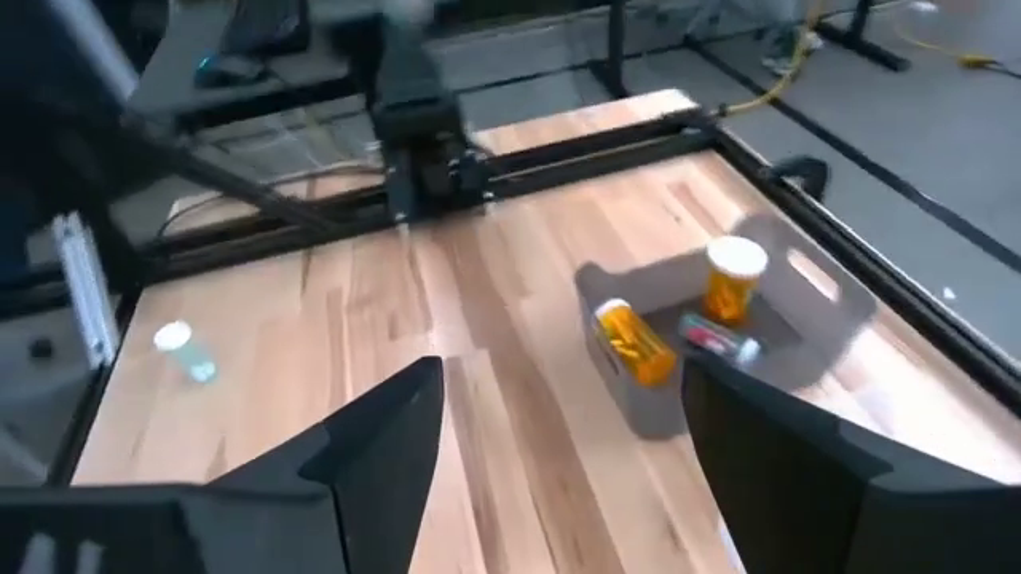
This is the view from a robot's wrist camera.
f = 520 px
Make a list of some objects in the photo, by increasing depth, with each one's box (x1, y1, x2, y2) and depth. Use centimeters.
1. clear bottle: [595, 298, 678, 386]; 41.5 cm
2. orange pill bottle: [704, 236, 769, 327]; 43.5 cm
3. clear bottle: [153, 320, 217, 383]; 45.1 cm
4. clear bottle: [680, 313, 761, 367]; 45.2 cm

